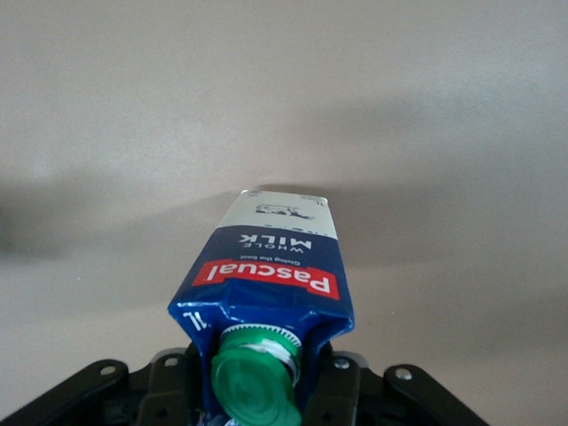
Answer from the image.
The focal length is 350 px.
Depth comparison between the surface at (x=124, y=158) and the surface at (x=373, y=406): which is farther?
The surface at (x=124, y=158).
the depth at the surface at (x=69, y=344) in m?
Approximately 0.37 m.
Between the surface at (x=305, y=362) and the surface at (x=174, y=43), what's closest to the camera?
The surface at (x=305, y=362).
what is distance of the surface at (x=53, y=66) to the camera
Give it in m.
Approximately 0.30 m.
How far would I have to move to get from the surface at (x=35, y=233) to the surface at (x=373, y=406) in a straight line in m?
Approximately 0.37 m.
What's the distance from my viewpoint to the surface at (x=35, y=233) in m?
Approximately 0.34 m.
